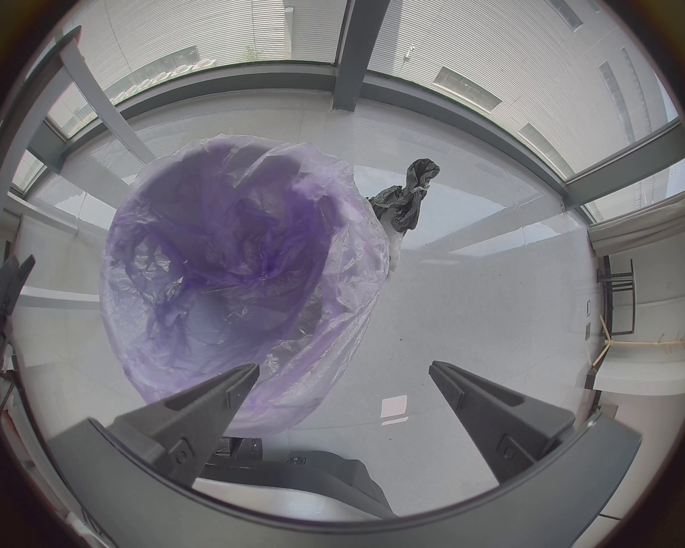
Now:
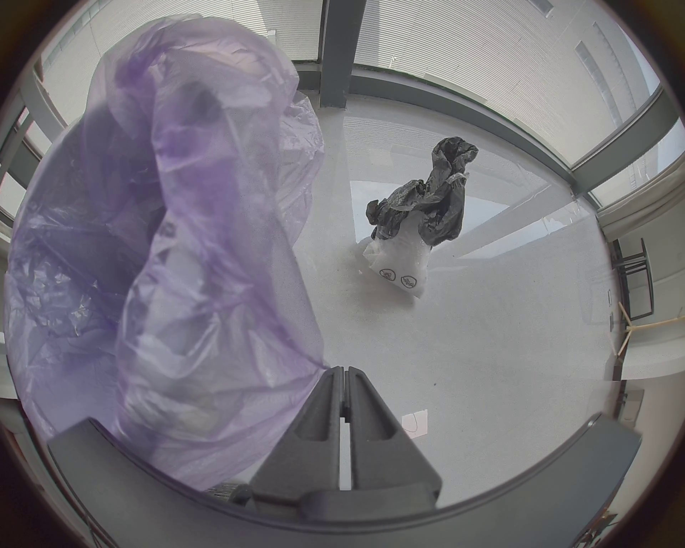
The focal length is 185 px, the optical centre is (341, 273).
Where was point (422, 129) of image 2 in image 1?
[421, 135]
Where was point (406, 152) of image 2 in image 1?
[401, 156]
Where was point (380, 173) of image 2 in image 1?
[377, 173]
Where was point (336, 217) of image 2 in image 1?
hidden
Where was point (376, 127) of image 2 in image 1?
[379, 132]
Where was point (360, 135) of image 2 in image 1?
[365, 139]
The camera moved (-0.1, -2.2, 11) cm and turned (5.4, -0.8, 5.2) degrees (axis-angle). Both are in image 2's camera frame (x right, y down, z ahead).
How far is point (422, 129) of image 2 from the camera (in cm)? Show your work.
Same point in image 1: (421, 135)
Lens distortion: too large to triangulate
Depth ≈ 36.7 cm
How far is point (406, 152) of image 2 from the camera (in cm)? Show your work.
Same point in image 1: (401, 156)
Lens distortion: too large to triangulate
Depth ≈ 33.7 cm
